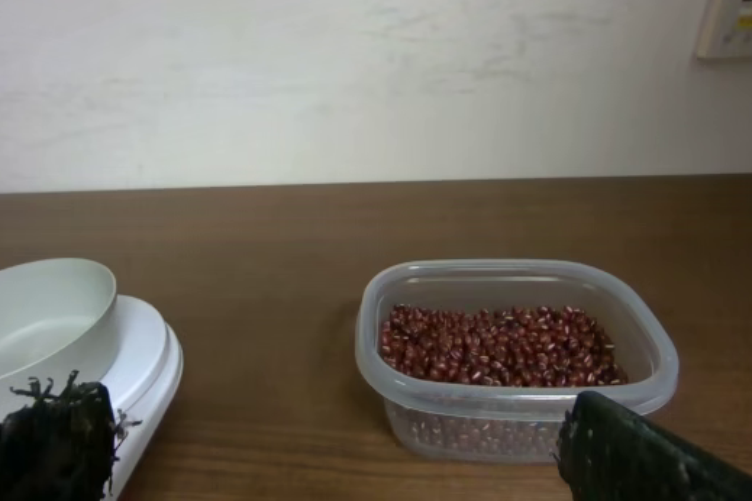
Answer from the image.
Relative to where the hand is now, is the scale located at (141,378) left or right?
left

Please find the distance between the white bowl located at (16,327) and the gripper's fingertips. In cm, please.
32.3cm

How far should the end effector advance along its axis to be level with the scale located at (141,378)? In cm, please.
15.6cm

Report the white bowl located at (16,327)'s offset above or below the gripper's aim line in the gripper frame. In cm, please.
down by 11.8cm

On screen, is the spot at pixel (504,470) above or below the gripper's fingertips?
below

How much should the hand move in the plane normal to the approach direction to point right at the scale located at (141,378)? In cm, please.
left by 12.8cm, down by 12.8cm

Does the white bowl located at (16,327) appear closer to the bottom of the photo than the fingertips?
no

